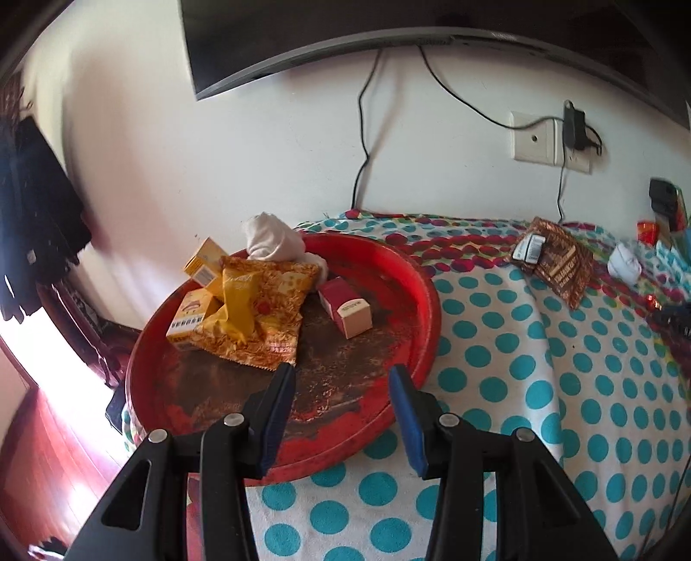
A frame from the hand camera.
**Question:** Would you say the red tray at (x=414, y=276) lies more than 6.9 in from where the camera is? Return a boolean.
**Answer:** true

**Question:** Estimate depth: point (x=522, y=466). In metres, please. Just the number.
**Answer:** 0.049

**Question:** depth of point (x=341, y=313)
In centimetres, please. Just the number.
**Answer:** 24.0

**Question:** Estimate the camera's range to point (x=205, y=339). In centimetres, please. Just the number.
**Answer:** 24.3

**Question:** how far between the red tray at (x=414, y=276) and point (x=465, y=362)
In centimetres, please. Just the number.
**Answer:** 10.1

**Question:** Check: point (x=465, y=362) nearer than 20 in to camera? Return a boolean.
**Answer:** true

